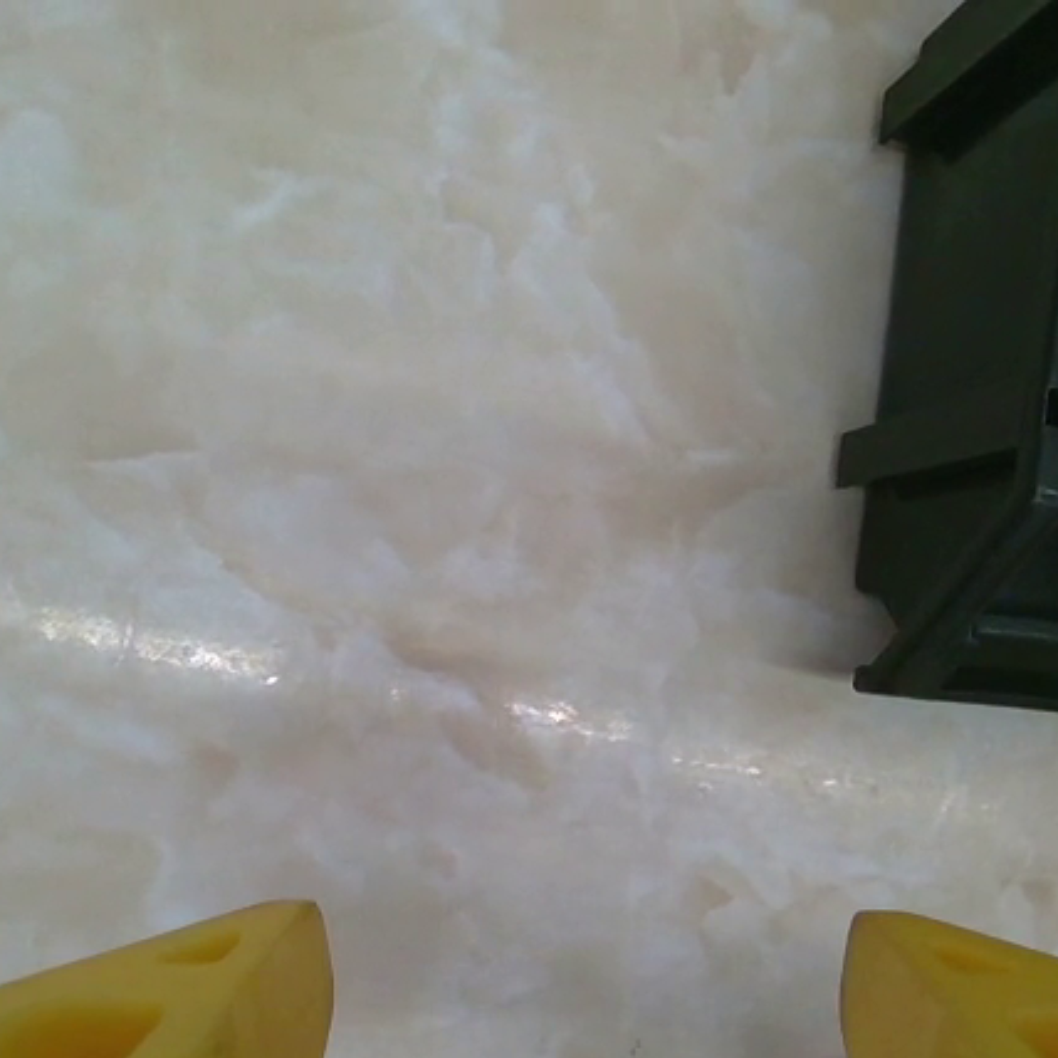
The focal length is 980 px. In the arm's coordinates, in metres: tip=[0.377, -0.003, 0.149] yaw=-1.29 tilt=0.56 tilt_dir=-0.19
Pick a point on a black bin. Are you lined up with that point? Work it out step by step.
Black bin: pixel (992, 421)
Going straight down, the gripper lands at: (421, 773)
Error right in the image: about 0.098 m
Error up in the image: about 0.073 m
Image right, in the arm's axes = (cos(yaw), sin(yaw)) = (cos(-1.29), sin(-1.29)) = (0.277, -0.961)
Image up, in the arm's axes = (-sin(yaw), cos(yaw)) = (0.961, 0.277)
Move = error right * image right + error up * image up = 0.098 * (0.277, -0.961) + 0.073 * (0.961, 0.277) = (0.097, -0.074) m
Goal = tip + move = (0.377, -0.003) + (0.097, -0.074) = (0.474, -0.077) m
Distance to move = sqrt(0.097^2 + (-0.074)^2) = 0.122 m
Lined up (within 0.02 m)? 0.122 >= 0.02, so no
